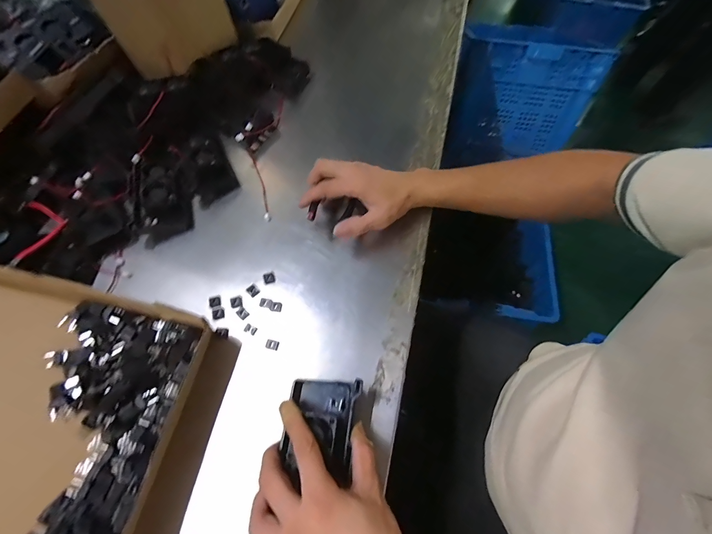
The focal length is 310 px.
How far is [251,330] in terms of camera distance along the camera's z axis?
1.189 feet

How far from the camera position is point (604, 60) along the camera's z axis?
845 millimetres

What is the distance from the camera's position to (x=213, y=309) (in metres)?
0.38

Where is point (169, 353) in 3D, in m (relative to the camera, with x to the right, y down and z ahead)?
(-0.196, 0.091, 0.326)

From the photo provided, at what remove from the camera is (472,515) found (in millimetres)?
403

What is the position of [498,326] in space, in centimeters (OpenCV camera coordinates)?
(37.3, 15.7, 81.7)

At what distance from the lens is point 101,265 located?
41.3 centimetres

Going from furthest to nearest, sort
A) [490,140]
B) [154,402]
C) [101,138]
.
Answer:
[490,140]
[101,138]
[154,402]

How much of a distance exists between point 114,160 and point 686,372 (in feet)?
2.17

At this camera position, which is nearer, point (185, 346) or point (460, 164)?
point (185, 346)

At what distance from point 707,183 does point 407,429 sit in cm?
44.3

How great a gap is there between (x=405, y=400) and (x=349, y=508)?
12.38 inches

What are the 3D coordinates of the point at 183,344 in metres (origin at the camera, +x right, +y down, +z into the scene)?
(-0.186, 0.083, 0.335)

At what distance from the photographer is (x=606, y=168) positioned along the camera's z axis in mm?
330

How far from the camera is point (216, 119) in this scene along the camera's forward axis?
0.49 m

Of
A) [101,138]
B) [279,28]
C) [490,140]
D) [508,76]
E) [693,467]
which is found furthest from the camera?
[490,140]

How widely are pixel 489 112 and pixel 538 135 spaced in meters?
0.19

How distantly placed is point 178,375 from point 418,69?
39.95 inches

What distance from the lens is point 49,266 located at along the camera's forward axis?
0.38 m

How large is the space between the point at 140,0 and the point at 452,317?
32.36 inches

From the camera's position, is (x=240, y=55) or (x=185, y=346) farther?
(x=240, y=55)

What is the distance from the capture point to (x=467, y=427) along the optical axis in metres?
0.52

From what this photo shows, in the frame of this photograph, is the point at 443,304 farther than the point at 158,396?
Yes
